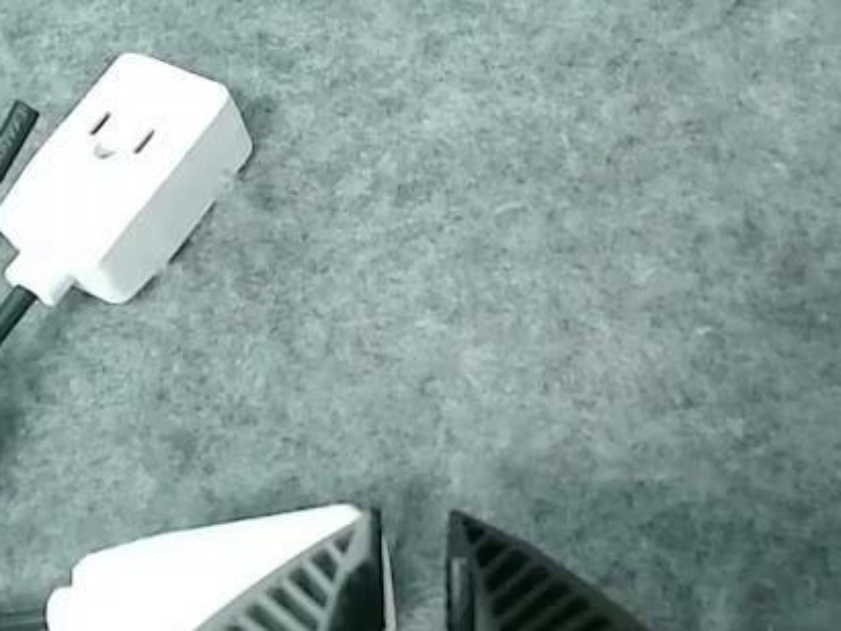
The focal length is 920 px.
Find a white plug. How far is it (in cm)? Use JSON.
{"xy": [113, 193], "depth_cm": 18.7}
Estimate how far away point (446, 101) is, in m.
0.212
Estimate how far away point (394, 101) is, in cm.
21.3
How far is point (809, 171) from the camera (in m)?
0.199
